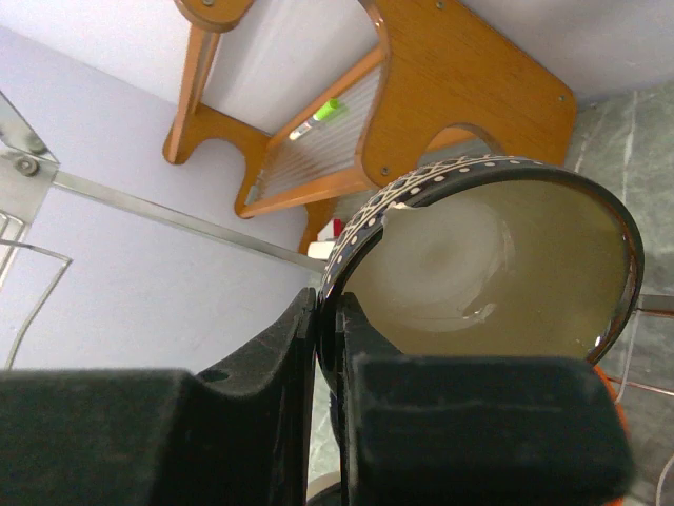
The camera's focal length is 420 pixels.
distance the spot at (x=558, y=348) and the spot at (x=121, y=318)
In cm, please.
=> 69.1 cm.
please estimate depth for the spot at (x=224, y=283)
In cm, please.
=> 74.2 cm.
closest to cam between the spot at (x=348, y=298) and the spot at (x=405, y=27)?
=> The spot at (x=348, y=298).
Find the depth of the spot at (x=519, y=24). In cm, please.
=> 29.5 cm.
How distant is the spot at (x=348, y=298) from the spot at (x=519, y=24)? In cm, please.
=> 27.2 cm.
